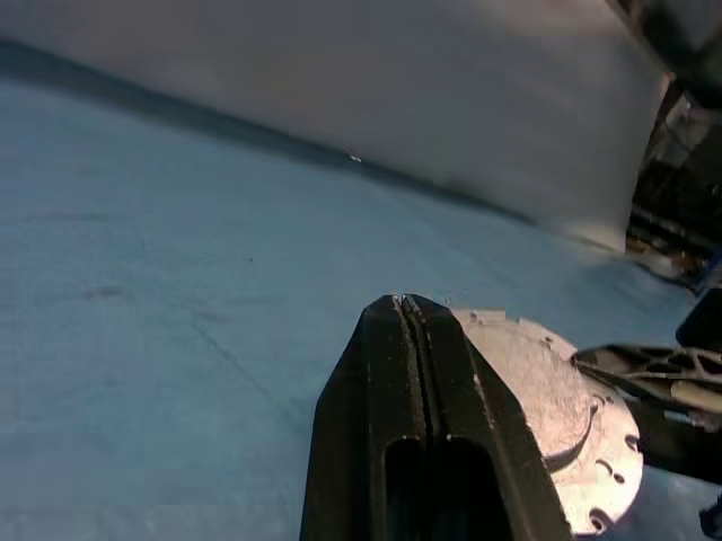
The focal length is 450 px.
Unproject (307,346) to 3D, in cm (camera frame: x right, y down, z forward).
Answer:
(-2.5, 3.4, 21.4)

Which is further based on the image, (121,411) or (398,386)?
(121,411)

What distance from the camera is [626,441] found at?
5.13 inches

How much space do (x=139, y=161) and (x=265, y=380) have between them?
0.234 metres

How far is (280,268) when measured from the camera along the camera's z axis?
0.898ft

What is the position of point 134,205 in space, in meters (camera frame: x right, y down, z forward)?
(-0.136, -0.042, 0.266)

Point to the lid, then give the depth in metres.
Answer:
(542, 384), 0.127 metres

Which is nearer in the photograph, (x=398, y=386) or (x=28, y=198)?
(x=398, y=386)

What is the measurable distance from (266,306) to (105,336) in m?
0.080

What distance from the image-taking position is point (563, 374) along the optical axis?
0.132 m

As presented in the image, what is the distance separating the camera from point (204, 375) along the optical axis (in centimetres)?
17.0

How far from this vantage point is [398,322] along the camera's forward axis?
0.081 m

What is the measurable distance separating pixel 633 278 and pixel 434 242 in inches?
21.84

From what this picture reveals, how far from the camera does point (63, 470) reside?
0.388 feet

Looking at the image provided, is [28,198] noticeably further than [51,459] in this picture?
Yes

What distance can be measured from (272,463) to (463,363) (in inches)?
3.98

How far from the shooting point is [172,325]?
18.7 centimetres

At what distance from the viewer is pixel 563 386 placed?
0.129m
